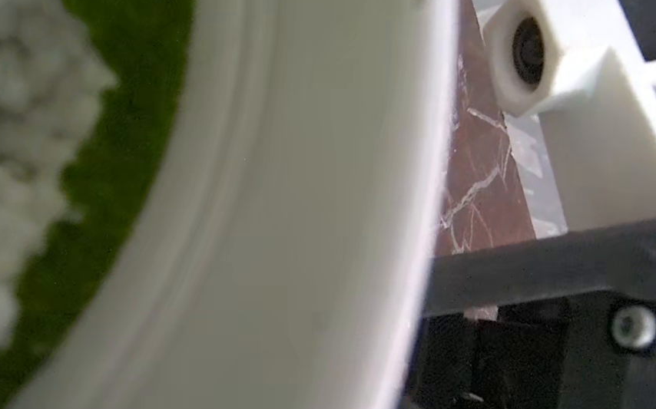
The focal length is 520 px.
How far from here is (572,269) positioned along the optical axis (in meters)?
0.102

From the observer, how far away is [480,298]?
106 mm

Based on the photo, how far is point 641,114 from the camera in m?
0.142

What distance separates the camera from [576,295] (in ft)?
0.353

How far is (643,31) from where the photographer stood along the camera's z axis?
0.152 m

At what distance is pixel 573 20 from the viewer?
0.494 feet

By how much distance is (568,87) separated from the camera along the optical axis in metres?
0.154
